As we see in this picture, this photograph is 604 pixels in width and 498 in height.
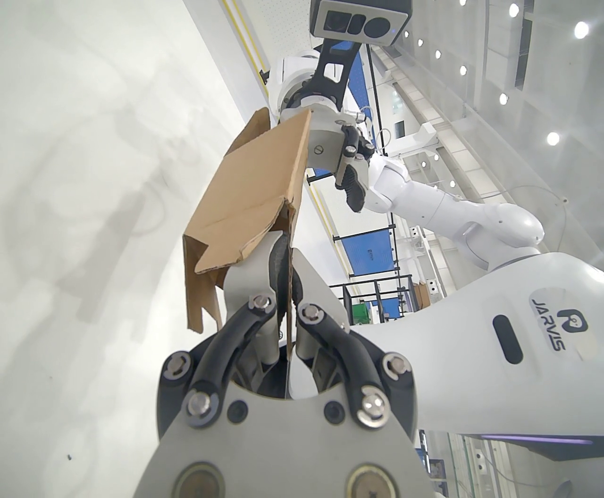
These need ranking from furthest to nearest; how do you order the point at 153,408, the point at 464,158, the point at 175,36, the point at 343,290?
the point at 464,158
the point at 343,290
the point at 175,36
the point at 153,408

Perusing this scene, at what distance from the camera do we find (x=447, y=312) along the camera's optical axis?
396 millimetres

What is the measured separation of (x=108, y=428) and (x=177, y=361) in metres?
0.20

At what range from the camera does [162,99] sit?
0.31m

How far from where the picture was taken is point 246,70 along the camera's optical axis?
2171 millimetres

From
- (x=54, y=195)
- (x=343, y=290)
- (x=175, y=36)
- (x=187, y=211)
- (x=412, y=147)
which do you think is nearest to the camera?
(x=54, y=195)

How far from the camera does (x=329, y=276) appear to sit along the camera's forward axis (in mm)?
3521

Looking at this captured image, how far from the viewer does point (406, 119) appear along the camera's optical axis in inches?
222.32

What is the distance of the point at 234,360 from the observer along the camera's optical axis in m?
0.07

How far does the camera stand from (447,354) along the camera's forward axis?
0.36 m

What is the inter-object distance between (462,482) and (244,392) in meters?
6.54

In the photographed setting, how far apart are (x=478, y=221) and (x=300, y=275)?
0.53 meters

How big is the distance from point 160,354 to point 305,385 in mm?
376

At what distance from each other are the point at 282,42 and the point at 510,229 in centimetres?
286.2

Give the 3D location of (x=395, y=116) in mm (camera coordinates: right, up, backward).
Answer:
(2763, 3543, -5692)

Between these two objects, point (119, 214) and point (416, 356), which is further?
point (416, 356)

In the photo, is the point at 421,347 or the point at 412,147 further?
the point at 412,147

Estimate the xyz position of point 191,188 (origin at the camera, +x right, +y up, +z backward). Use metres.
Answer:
(-0.147, 0.098, -0.339)

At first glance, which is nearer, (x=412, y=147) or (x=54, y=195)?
(x=54, y=195)

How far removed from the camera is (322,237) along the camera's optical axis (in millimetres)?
3600

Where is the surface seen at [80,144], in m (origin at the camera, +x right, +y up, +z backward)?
(-0.198, 0.104, -0.201)

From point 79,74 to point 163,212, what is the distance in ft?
0.52

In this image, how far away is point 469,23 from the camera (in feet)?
12.27
